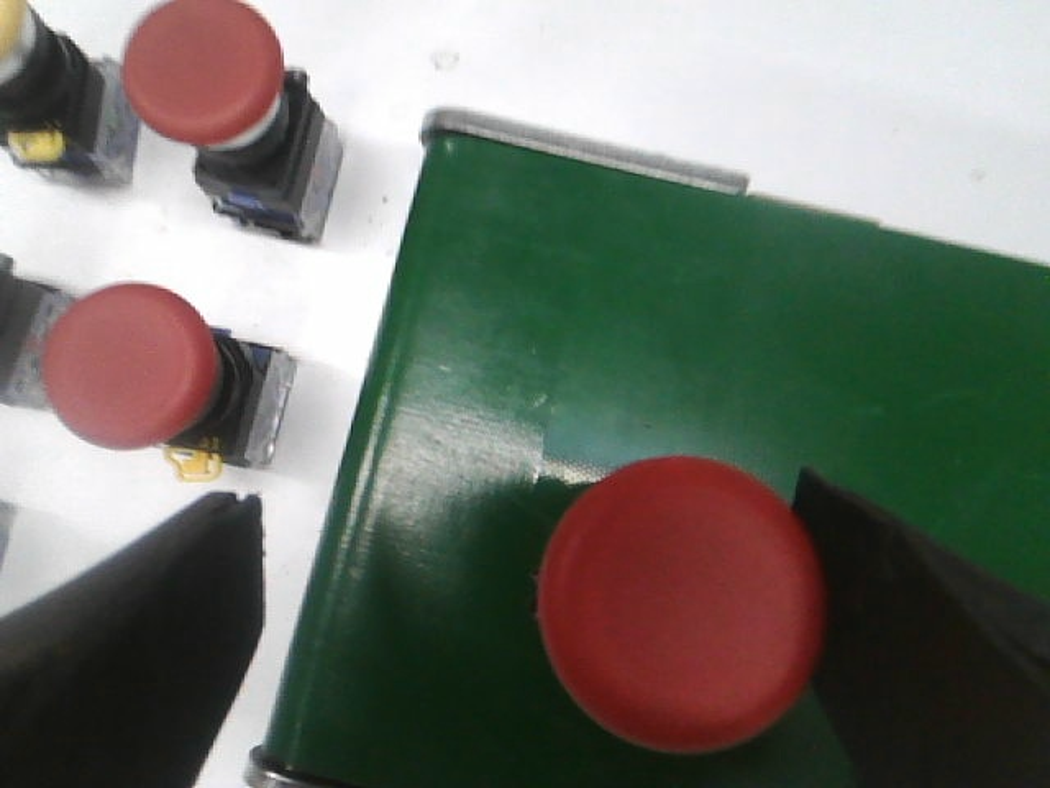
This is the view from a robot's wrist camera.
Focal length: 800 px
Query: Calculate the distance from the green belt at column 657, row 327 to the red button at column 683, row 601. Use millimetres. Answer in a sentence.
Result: The estimated distance from the red button at column 683, row 601 to the green belt at column 657, row 327 is 97 mm.
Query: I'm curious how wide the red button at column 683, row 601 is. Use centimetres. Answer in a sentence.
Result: The physical width of the red button at column 683, row 601 comes out to 3.6 cm.
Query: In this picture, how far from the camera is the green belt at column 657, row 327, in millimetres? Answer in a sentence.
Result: Looking through the camera, the green belt at column 657, row 327 is about 189 mm away.
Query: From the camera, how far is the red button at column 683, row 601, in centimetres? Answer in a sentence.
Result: The camera is separated from the red button at column 683, row 601 by 10.0 cm.
